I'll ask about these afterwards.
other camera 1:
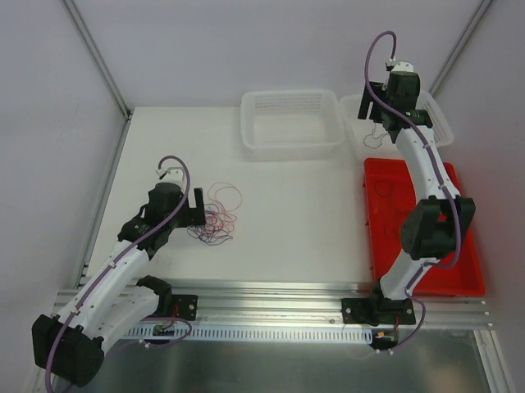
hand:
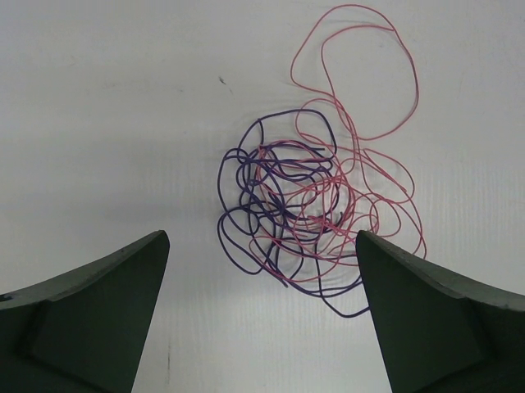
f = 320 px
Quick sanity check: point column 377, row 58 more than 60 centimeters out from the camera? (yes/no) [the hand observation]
no
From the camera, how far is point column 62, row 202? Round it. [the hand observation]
26 centimeters
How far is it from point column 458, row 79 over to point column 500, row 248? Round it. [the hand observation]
15 centimeters
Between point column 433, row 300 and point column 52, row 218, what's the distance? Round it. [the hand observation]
27 centimeters
